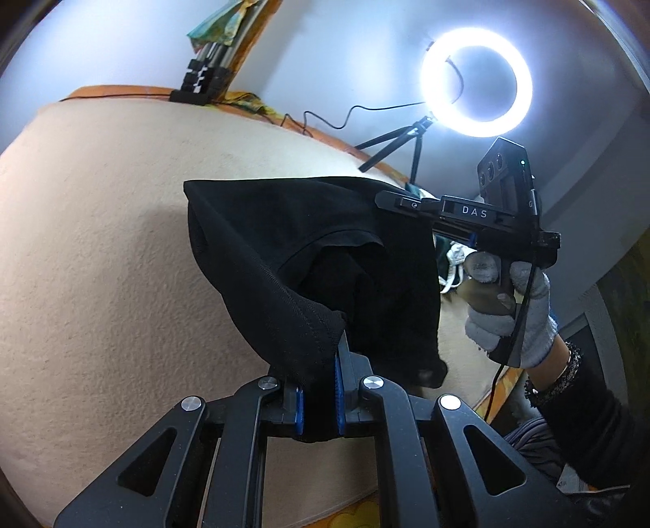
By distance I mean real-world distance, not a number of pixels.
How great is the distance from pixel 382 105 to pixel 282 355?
587 mm

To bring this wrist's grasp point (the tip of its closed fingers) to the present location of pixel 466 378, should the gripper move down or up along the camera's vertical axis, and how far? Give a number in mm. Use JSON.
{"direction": "down", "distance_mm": 115}

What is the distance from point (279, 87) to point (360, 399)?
533mm

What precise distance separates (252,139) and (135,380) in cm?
34.4

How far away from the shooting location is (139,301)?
5.43 inches

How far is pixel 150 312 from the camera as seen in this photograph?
139 mm

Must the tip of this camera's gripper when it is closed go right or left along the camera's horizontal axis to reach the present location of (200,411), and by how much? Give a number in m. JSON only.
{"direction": "left", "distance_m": 0.034}

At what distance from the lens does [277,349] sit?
89mm

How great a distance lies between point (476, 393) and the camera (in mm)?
267

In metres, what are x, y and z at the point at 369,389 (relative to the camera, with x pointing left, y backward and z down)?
(-0.015, -0.072, 0.038)

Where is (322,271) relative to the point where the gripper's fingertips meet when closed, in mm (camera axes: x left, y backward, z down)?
(-2, -27, -33)

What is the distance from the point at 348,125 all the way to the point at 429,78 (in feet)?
0.734

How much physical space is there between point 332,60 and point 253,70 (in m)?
0.157

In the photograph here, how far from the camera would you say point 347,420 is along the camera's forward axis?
2.49 inches

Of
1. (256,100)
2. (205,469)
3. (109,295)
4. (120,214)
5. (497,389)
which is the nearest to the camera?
(205,469)

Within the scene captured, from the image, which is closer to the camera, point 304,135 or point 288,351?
point 288,351

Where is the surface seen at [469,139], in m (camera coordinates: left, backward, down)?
(-0.456, -0.585, -0.394)

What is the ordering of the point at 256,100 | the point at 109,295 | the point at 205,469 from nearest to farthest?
the point at 205,469 < the point at 109,295 < the point at 256,100

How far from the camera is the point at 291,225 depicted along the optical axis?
6.23 inches

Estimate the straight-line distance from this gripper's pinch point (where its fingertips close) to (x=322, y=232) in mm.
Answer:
65

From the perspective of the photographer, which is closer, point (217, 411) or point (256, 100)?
point (217, 411)

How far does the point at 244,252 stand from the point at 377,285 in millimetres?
94

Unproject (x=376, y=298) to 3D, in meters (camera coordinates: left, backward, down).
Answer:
(-0.038, -0.165, 0.020)

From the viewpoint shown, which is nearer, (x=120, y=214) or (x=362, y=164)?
(x=120, y=214)

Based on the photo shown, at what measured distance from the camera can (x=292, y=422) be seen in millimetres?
64

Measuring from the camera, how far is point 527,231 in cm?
12.9

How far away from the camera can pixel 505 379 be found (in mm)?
308
